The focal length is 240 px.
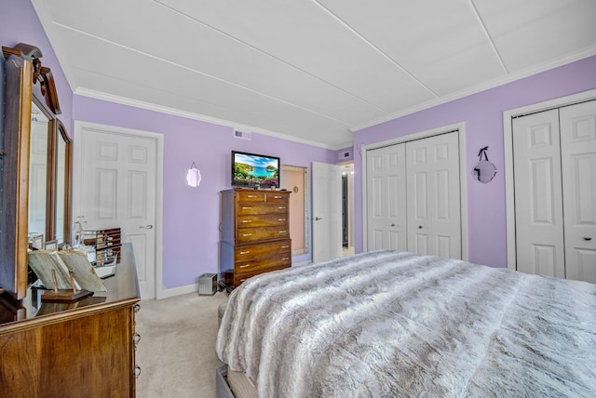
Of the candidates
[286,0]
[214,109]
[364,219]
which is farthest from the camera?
[364,219]

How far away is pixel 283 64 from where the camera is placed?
7.52 ft

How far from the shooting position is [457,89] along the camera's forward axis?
286 cm

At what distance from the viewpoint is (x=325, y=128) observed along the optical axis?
13.7 ft

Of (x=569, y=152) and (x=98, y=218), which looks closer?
(x=569, y=152)

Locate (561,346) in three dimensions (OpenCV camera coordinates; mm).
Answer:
(924, 518, 837)

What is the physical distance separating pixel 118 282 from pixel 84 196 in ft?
7.40

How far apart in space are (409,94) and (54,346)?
3572 mm

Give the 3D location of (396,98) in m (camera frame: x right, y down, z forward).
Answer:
(1.26, -1.29, 3.05)

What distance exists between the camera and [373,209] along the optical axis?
3.84 metres

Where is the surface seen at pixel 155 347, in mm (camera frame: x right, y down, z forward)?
(-1240, 1297, 2080)

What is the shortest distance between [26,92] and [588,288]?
3.07m

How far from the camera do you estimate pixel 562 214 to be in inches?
90.5

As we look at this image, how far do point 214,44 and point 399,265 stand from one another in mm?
2339

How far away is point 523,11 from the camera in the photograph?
5.65 feet

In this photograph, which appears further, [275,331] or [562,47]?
[562,47]

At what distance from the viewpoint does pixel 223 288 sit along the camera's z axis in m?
3.43

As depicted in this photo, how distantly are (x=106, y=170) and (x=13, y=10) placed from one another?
1.97 meters

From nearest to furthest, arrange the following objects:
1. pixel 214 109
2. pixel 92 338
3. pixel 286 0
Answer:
pixel 92 338 → pixel 286 0 → pixel 214 109

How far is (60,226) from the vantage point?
5.96 feet

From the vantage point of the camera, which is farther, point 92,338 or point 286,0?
point 286,0

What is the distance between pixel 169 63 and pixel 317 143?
3.19 m

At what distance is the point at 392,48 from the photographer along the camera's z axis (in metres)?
2.09
